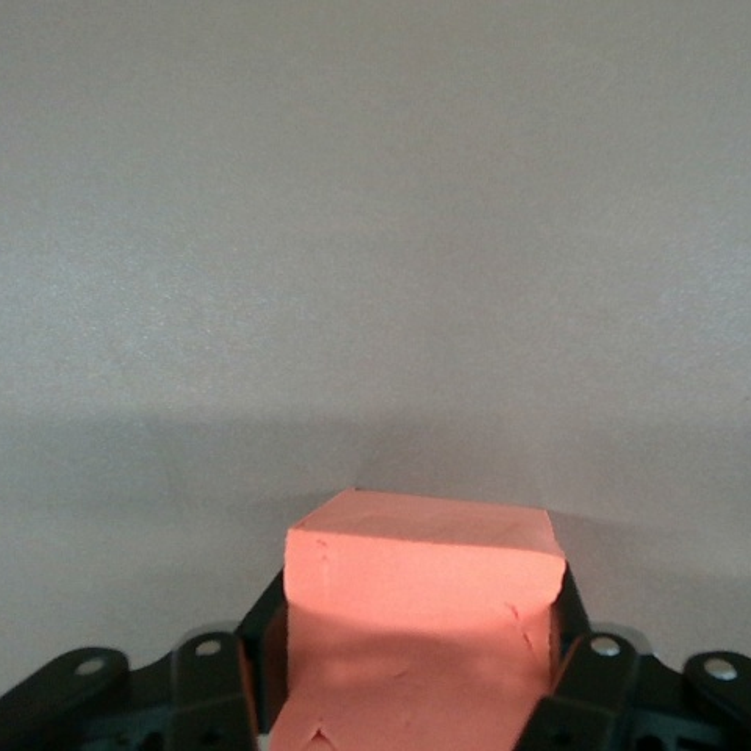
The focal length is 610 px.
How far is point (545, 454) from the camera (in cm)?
18.2
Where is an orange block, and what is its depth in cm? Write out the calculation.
Location: (421, 598)
Endpoints: (290, 618), (547, 639)
Apparent size = √((547 - 290)² + (639 - 618)²) = 258 px
Real size ≈ 5.6 cm
Depth = focal length × real size / apparent size = 610 × 5.6 / 258 = 13.2 cm
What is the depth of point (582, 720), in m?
0.088
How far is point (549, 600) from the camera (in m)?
0.130
